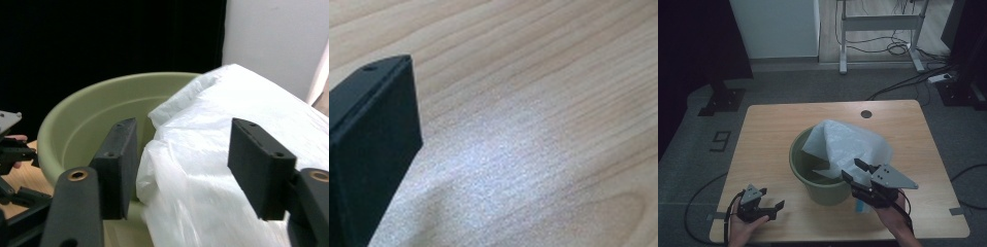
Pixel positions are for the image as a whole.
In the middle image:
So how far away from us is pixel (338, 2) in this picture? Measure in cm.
16.7 cm.
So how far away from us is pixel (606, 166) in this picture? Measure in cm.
13.2 cm.
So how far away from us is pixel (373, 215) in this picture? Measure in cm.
8.5 cm.
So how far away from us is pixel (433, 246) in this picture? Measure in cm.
12.1 cm.
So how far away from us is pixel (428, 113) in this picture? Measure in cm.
14.2 cm.
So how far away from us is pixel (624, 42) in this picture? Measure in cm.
15.7 cm.
